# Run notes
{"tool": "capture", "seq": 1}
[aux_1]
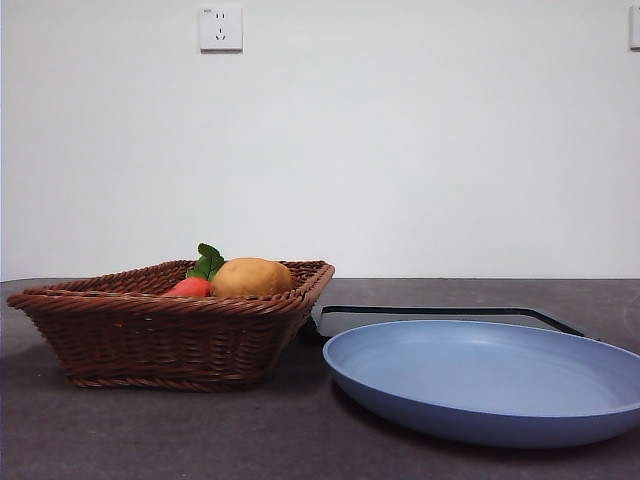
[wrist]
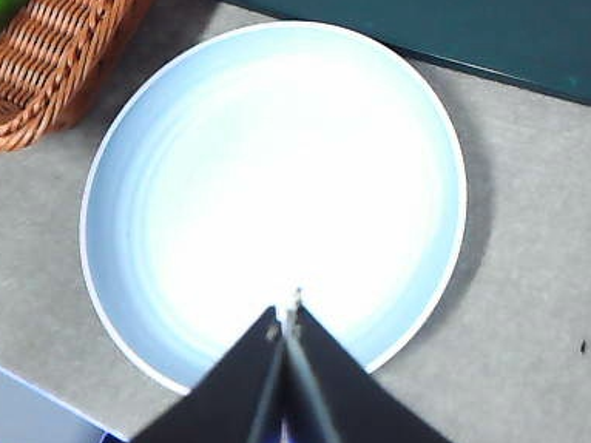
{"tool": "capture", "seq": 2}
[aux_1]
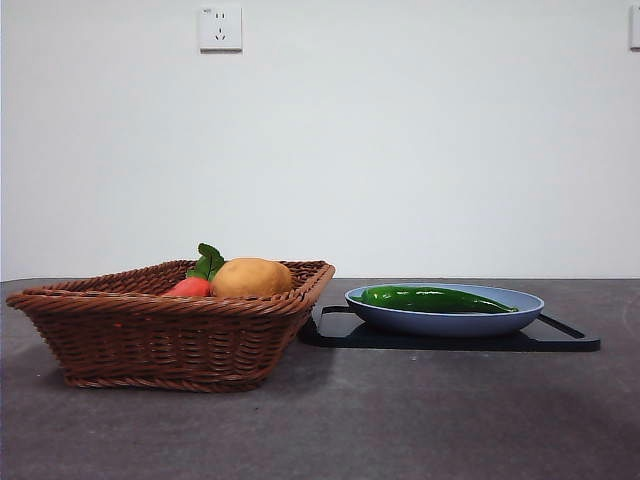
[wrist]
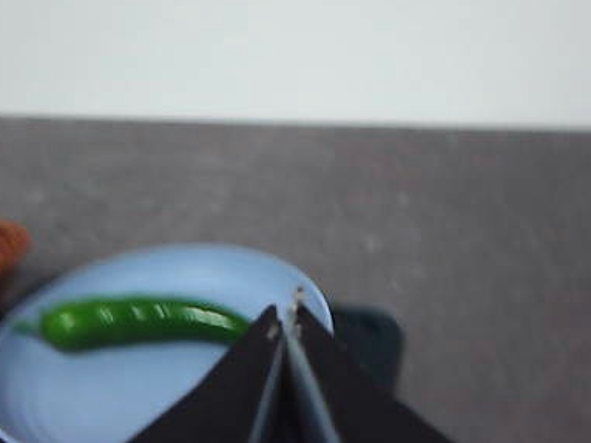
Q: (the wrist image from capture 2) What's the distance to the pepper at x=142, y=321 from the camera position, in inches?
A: Depth: 16.6 inches.
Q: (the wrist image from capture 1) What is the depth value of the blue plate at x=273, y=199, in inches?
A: Looks like 14.4 inches.
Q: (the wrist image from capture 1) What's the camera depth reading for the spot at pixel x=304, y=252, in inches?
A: Somewhere near 13.9 inches.
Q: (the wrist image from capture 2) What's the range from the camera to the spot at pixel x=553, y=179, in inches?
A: 24.6 inches from the camera.
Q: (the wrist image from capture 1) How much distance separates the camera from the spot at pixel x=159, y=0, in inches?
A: The camera is 16.6 inches from the spot at pixel x=159, y=0.
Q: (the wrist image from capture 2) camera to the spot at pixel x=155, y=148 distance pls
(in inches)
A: The depth is 29.4 inches.
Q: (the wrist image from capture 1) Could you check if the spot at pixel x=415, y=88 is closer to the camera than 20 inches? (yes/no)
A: yes
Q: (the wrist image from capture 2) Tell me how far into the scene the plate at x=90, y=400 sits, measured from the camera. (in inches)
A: Around 15.5 inches.
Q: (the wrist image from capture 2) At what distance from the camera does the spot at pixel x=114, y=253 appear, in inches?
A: Around 21.7 inches.
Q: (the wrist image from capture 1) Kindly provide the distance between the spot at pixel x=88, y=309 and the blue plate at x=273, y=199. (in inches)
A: Estimated: 4.6 inches.
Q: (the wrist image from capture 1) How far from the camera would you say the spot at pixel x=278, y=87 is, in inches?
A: About 15.1 inches.
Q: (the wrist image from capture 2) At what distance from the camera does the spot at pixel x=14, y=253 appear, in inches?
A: About 17.6 inches from the camera.
